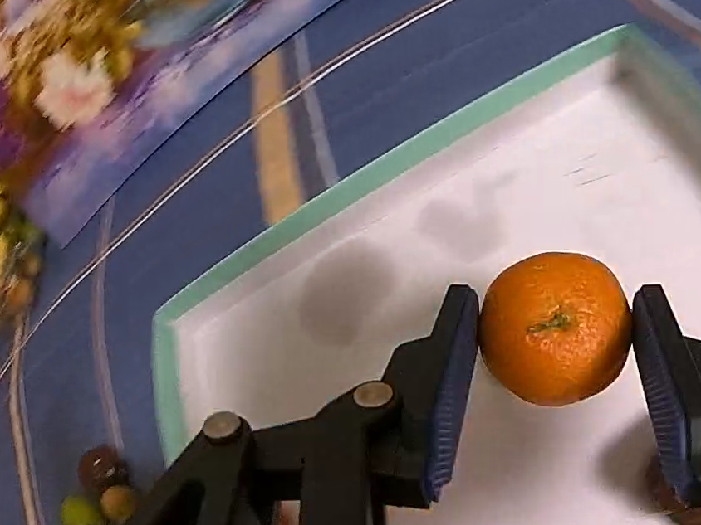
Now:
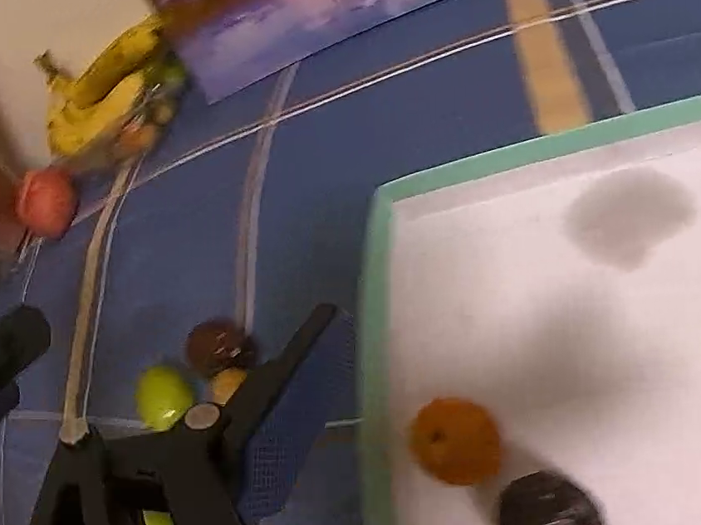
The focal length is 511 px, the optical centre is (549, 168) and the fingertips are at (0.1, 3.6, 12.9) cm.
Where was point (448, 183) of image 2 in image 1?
[207, 294]
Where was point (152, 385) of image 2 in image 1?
[69, 512]
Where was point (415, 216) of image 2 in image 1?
[193, 330]
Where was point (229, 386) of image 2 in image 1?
[113, 502]
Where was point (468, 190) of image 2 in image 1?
[223, 296]
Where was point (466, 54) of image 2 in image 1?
[223, 156]
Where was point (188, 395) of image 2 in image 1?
[96, 513]
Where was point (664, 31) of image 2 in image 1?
[378, 84]
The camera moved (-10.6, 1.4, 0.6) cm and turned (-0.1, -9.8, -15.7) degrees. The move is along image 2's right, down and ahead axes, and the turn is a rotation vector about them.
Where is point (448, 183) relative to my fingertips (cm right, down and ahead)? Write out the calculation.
Match in image 1: (207, 294)
Lens distortion: too large to triangulate
Estimated depth: about 24.1 cm
Right of the camera = (x - centre x) * depth / focal length = (448 - 549) * 24.1 / 511 = -4.8 cm
Down from the camera = (y - centre y) * depth / focal length = (183 - 168) * 24.1 / 511 = 0.7 cm
From the fingertips = (right, down, depth) - fingertips = (-4.8, 0.7, 24.1) - (0.1, 3.6, 12.9) = (-4.9, -2.9, 11.2) cm
Is that point where the fingertips would close? no
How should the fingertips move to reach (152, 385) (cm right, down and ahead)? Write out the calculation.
Match in image 1: (69, 512)
Lens distortion: too large to triangulate
Estimated depth: about 20.1 cm
Right of the camera: about -22.2 cm
Down from the camera: about 12.1 cm
From the fingertips = (right, down, depth) - fingertips = (-22.2, 12.1, 20.1) - (0.1, 3.6, 12.9) = (-22.3, 8.5, 7.2) cm
Is that point where the fingertips would close? no
